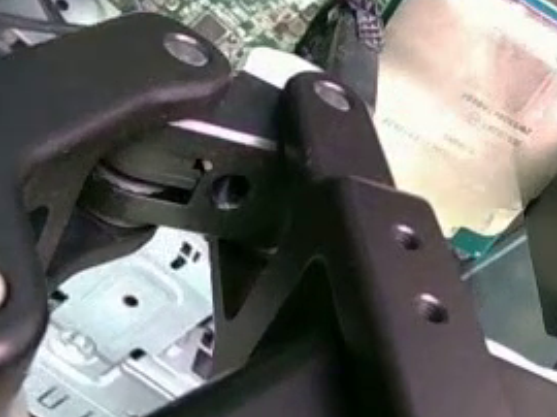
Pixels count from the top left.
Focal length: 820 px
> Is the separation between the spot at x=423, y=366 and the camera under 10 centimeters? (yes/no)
Yes
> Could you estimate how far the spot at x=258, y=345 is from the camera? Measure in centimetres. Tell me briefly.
The camera is 10.1 centimeters from the spot at x=258, y=345.
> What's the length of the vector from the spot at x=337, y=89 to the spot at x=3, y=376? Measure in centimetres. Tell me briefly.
6.6 centimeters
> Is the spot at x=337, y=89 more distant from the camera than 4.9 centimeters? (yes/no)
Yes
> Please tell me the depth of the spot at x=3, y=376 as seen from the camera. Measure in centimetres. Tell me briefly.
Looks like 6.9 centimeters.
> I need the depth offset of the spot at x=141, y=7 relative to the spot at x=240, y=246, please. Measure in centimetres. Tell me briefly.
by 23.1 centimeters
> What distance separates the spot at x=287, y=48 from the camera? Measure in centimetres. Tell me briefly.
The camera is 34.5 centimeters from the spot at x=287, y=48.
